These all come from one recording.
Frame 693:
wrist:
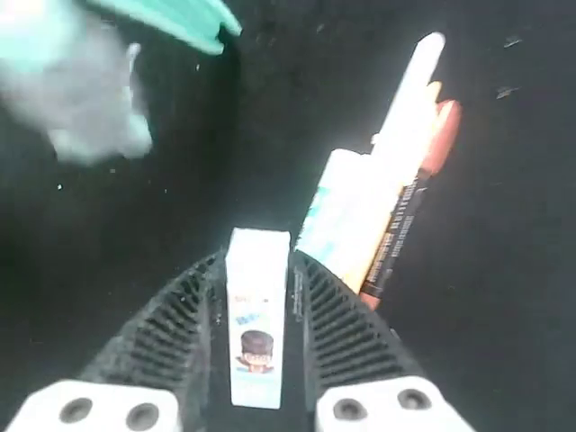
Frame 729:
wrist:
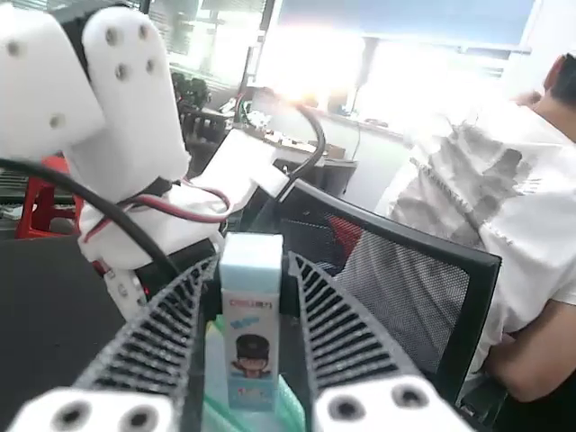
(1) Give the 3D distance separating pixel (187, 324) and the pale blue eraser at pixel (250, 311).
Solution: 2.9 cm.
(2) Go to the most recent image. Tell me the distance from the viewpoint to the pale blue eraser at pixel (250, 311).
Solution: 12.4 cm.
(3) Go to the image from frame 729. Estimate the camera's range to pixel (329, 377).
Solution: 8.4 cm.
